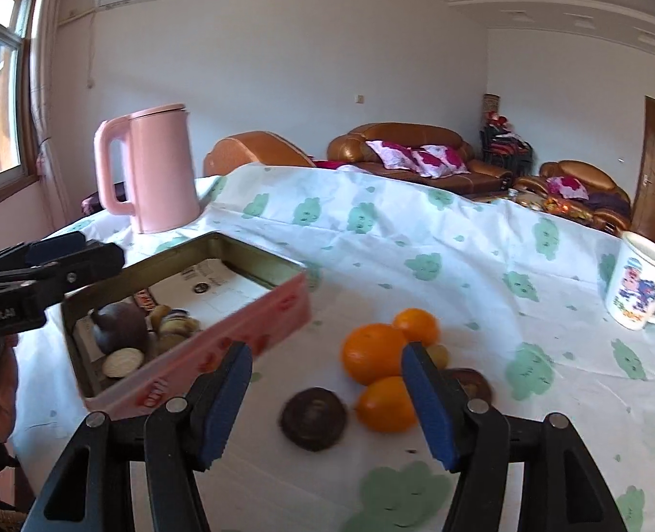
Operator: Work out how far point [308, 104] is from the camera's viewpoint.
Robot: 248.0 cm.
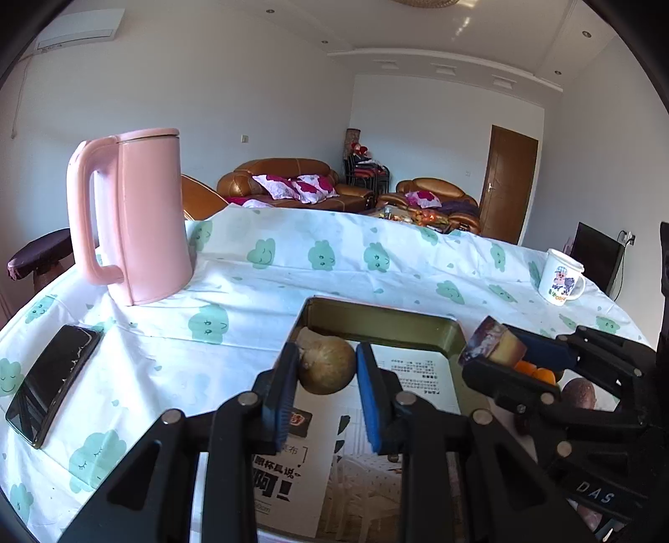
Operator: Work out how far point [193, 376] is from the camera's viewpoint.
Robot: 18.8 cm.
